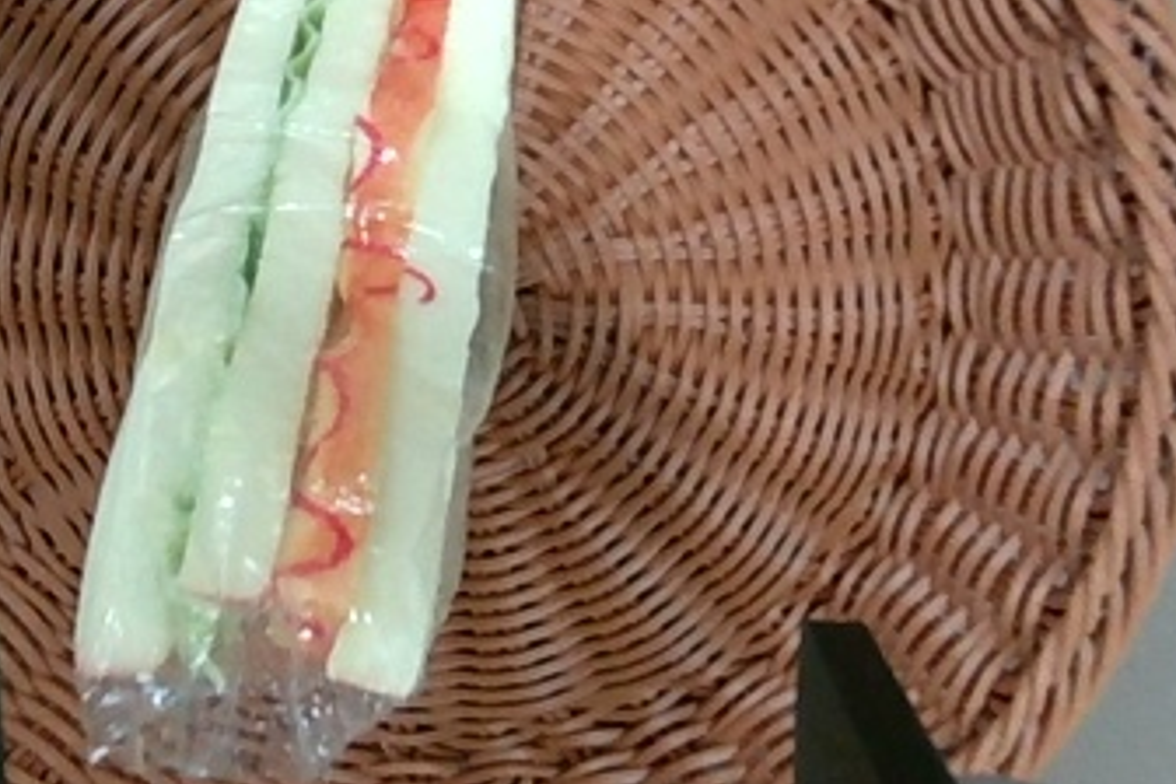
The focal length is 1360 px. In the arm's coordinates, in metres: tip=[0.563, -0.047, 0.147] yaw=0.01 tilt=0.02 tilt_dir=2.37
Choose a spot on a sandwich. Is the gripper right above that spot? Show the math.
Sandwich: at (309, 316)
Where the gripper would land: (425, 548)
Error right in the image ≈ -0.019 m
Error up in the image ≈ 0.029 m
Image right, in the arm's axes = (cos(yaw), sin(yaw)) = (cos(0.01), sin(0.01)) = (1.000, 0.010)
Image up, in the arm's axes = (-sin(yaw), cos(yaw)) = (-0.010, 1.000)
Move = error right * image right + error up * image up = -0.019 * (1.000, 0.010) + 0.029 * (-0.010, 1.000) = (-0.019, 0.029) m
Target = tip + move = (0.563, -0.047) + (-0.019, 0.029) = (0.544, -0.018) m
Distance to move = sqrt((-0.019)^2 + 0.029^2) = 0.035 m
Lined up (within 0.02 m)? 0.035 >= 0.02, so no
